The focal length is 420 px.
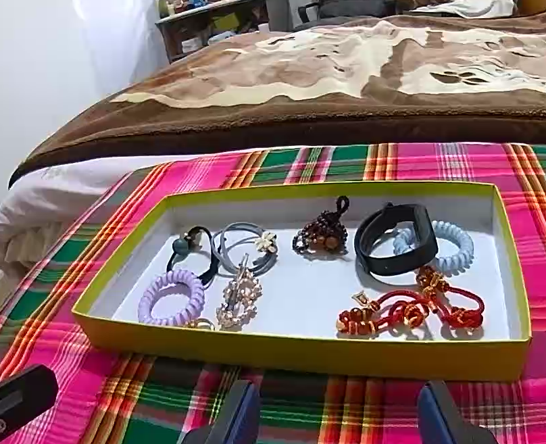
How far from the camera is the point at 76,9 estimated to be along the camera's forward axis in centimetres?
167.9

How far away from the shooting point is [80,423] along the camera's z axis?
216 millimetres

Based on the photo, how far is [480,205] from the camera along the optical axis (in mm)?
277

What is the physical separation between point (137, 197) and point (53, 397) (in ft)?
1.123

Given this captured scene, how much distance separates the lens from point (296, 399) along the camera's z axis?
201mm

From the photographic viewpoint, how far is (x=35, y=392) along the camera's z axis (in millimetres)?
132

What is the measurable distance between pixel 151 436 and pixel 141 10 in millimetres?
2525

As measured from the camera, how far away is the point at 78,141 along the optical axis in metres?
0.754

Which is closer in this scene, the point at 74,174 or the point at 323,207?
the point at 323,207

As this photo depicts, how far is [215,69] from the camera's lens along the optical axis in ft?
3.721

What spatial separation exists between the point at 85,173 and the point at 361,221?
557 millimetres

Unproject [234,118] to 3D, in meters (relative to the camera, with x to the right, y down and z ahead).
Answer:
(-0.062, -0.160, 0.630)

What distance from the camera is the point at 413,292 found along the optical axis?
9.16 inches

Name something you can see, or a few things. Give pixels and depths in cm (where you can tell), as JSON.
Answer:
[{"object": "rhinestone clip", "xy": [239, 300], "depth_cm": 27.0}, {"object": "red knotted bracelet", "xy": [410, 310]}, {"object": "purple coil hair tie", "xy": [171, 297]}, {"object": "brown bead bracelet", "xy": [320, 238]}, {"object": "yellow-green tray", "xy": [299, 354], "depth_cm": 20.1}, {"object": "light blue coil tie", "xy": [451, 246]}]

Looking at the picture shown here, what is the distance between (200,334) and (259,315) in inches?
2.07

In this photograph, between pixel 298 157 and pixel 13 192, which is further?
pixel 13 192

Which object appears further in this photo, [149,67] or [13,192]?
[149,67]

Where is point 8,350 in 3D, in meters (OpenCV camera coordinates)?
(-0.230, 0.096, 0.291)
